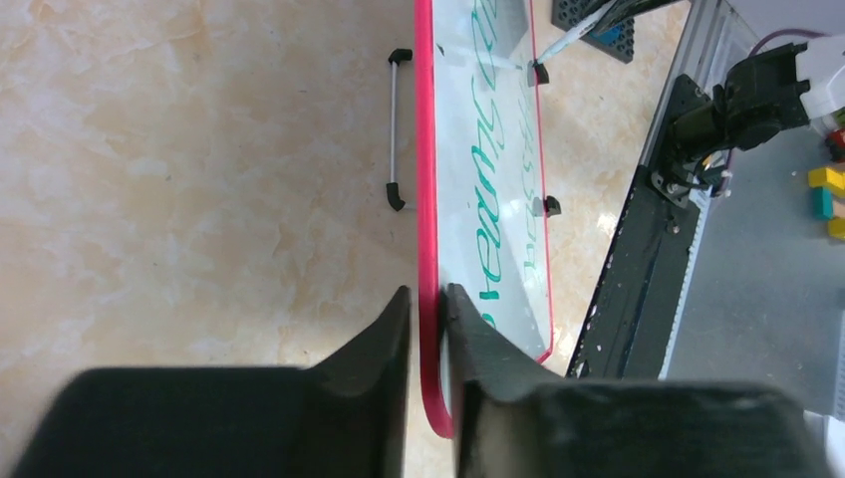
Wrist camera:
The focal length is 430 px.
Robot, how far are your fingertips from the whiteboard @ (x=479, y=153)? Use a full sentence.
The straight-line distance between the gripper tips and the whiteboard @ (x=479, y=153) is 82 millimeters.
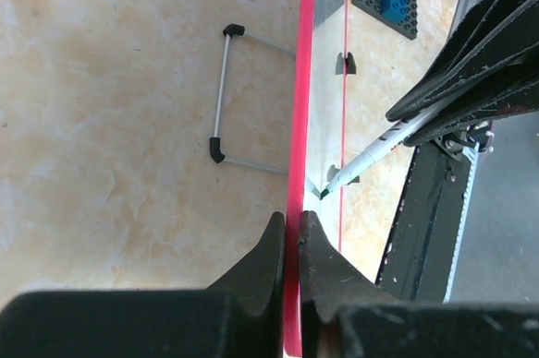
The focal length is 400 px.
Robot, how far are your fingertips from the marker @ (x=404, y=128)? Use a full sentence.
The straight-line distance between the gripper tips and the marker @ (x=404, y=128) is 91 millimeters.
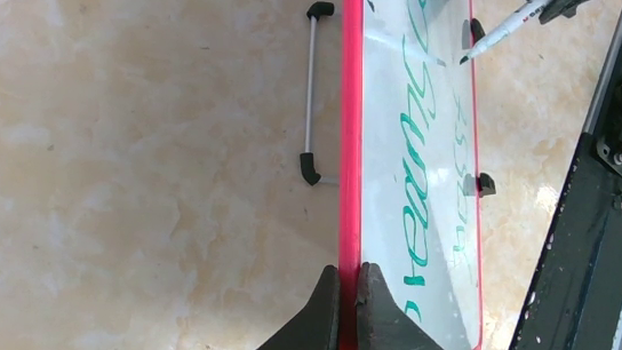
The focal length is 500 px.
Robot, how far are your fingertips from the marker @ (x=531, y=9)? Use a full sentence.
The straight-line distance between the gripper tips and the marker @ (x=531, y=9) is 244 millimeters.
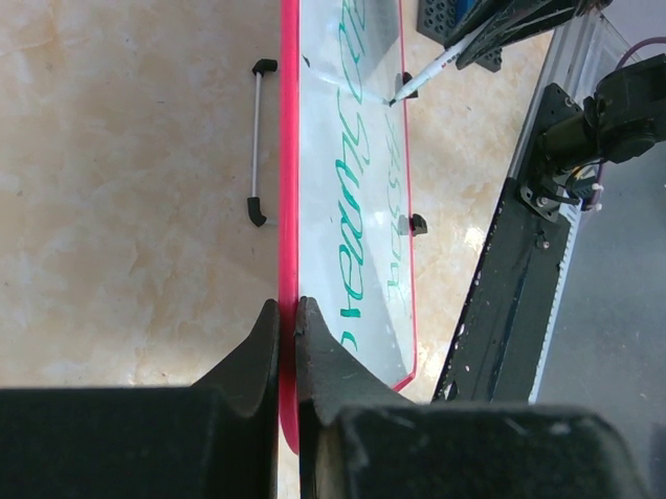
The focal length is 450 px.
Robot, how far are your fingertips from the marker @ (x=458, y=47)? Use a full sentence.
The straight-line distance between the gripper tips and the marker @ (x=458, y=47) is 272 millimeters.
